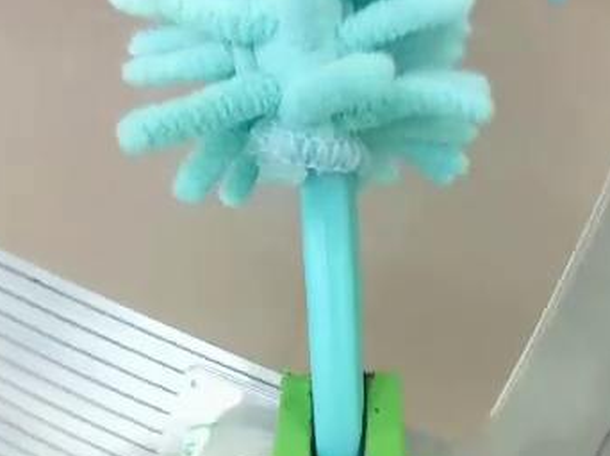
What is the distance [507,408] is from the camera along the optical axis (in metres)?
1.470

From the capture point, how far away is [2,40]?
557 millimetres

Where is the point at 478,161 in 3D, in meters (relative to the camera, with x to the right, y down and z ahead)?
(0.147, -0.058, 0.532)

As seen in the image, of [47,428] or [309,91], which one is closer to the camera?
[309,91]

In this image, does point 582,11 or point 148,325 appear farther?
point 148,325

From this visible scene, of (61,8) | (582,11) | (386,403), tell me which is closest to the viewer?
(386,403)

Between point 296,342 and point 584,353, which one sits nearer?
point 296,342

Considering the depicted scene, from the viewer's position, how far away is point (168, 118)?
113 mm

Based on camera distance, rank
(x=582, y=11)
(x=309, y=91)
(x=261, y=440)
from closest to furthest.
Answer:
(x=309, y=91), (x=582, y=11), (x=261, y=440)

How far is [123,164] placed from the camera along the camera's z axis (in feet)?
1.849

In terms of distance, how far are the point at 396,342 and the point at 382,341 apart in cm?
1.3

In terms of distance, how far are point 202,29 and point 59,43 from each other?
505 millimetres

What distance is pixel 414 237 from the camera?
1.798 feet

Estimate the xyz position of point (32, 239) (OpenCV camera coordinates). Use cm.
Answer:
(-26.2, 0.9, 58.3)

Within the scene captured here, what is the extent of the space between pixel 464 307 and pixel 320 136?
0.478m

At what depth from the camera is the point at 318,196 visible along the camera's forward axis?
11.0 centimetres

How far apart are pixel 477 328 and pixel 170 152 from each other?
31.4 cm

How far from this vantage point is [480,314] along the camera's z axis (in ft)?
1.812

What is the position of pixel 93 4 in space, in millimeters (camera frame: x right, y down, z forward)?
(-193, -206, 543)

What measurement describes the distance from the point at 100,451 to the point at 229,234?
15.74 inches

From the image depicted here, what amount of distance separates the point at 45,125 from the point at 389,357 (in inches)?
15.09

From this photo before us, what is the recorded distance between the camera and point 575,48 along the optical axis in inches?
19.97

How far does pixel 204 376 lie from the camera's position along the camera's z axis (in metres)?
0.734
